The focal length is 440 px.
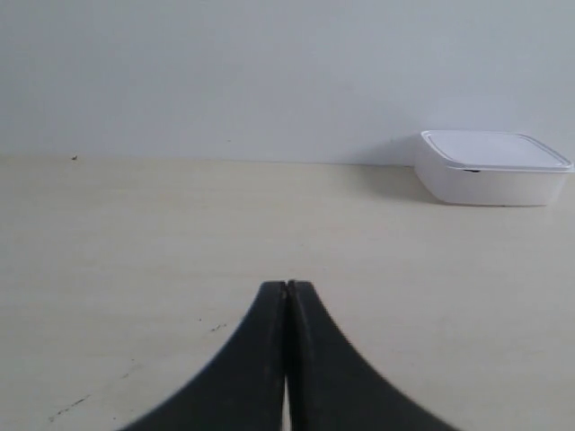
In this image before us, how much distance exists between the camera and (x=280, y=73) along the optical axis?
622 millimetres

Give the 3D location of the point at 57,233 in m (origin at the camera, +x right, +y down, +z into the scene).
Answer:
(-0.251, 0.041, 0.490)

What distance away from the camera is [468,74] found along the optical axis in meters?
0.633

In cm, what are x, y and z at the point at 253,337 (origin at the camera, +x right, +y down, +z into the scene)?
(-0.6, 2.7, 8.6)

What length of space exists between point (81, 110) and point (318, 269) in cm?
42.2

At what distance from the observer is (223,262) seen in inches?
18.08

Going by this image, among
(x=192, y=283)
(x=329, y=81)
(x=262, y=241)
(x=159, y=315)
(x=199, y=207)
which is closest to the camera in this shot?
(x=159, y=315)

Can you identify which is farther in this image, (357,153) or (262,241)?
(357,153)

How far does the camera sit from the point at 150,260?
456mm

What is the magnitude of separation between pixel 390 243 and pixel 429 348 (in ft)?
0.506

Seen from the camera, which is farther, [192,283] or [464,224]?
[464,224]

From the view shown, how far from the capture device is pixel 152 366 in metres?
0.340

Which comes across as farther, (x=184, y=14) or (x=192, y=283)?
(x=184, y=14)

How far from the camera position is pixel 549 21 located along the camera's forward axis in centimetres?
60.1

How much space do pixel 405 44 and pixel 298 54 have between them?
147 mm

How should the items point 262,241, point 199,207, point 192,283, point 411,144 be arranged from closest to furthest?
point 192,283
point 262,241
point 199,207
point 411,144

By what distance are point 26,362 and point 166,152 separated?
0.390 metres

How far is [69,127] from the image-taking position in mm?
650

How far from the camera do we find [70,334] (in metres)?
0.364

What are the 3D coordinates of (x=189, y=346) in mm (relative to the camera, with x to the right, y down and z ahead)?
(-78, 122, 359)

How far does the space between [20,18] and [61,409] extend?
19.54 inches

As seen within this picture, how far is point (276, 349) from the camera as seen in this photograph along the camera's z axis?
84mm

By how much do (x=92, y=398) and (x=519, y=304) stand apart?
14.87 inches
